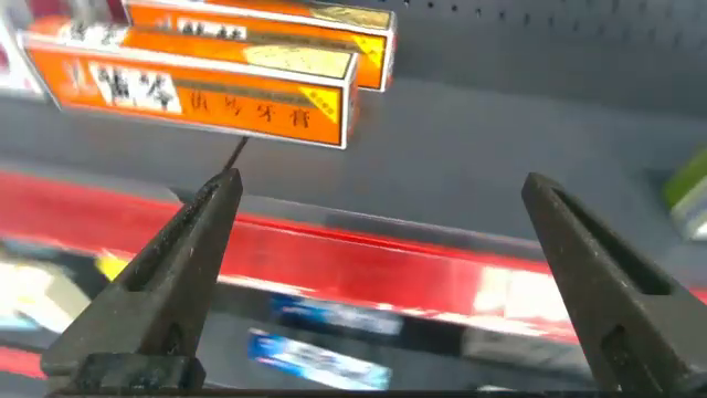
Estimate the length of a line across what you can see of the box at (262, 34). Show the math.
True size: about 19.8 cm
Endpoints: (128, 17), (393, 52)
Size in pixels = sqrt((393 - 128)^2 + (52 - 17)^2) = 267 px
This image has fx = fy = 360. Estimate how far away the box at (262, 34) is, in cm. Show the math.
Depth = focal length * true size / size in pixels = 360 * 19.8 / 267 = 26.7 cm
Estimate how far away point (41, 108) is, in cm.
24.0
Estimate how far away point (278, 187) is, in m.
0.206
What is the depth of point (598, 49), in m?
0.361
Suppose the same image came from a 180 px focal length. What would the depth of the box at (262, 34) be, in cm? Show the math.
Depth = focal length * true size / size in pixels = 180 * 19.8 / 267 = 13.3 cm
